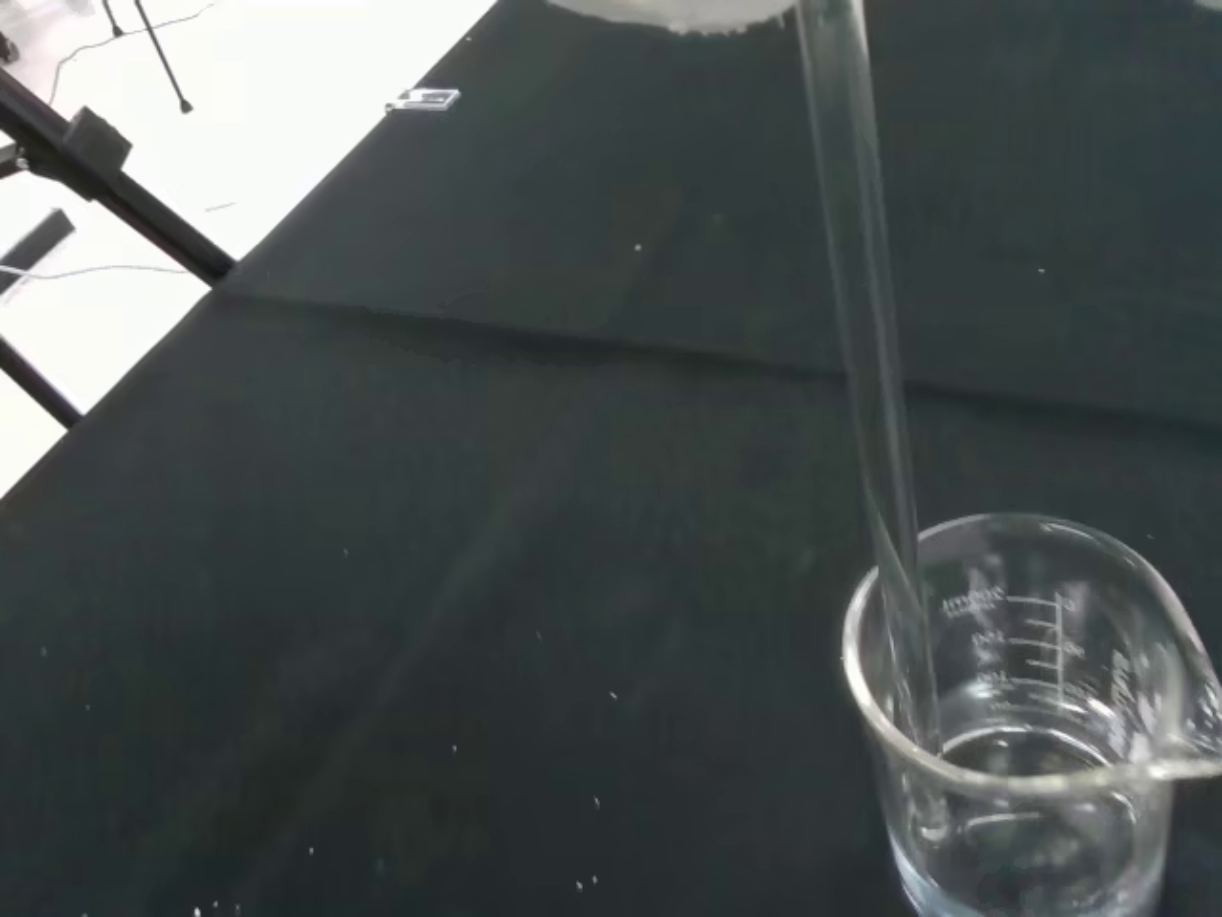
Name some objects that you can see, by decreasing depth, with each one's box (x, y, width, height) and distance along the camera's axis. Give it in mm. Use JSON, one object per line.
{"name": "small clear plastic piece", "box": [386, 88, 76, 25], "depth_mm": 705}
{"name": "black tripod", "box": [0, 69, 235, 357], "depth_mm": 588}
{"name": "clear glass beaker", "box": [844, 514, 376, 403], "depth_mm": 288}

